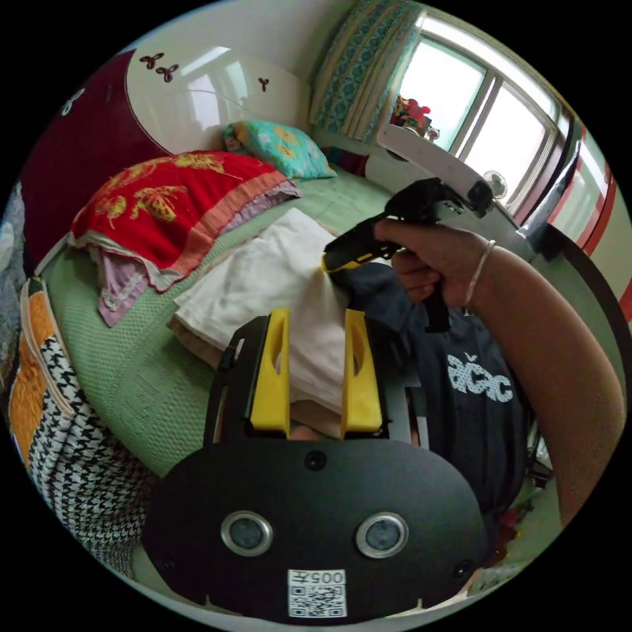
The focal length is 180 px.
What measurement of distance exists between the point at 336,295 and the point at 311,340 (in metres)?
0.12

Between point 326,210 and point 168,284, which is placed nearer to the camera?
point 168,284

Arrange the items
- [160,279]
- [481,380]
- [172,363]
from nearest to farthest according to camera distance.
[172,363] → [160,279] → [481,380]

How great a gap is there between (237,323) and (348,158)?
2.25 metres

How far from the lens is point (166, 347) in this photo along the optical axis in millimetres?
272

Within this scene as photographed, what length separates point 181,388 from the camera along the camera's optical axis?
0.829 feet

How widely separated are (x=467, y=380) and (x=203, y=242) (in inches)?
33.13

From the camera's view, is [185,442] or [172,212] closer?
[185,442]

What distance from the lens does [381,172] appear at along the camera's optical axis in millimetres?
1579

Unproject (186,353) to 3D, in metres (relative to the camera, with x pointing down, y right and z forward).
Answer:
(0.059, -0.245, 0.285)

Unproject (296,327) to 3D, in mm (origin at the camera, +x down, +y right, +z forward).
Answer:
(11, -41, 316)

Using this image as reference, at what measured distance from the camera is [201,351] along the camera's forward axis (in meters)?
0.27

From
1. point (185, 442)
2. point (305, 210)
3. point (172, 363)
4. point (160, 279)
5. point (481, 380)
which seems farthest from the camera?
point (305, 210)

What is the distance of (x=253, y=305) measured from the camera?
11.64 inches

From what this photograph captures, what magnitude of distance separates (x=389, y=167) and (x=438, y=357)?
2.09 m

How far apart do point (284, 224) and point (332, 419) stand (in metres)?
0.42

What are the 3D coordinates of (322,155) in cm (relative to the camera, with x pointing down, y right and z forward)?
(-130.6, 2.1, 112.0)

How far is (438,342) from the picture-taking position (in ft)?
1.53

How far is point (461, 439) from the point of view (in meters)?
0.33

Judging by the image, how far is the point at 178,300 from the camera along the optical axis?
0.827 ft

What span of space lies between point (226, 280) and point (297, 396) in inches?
9.15

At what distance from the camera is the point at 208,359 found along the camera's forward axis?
0.28 meters

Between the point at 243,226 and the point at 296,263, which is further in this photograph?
the point at 243,226
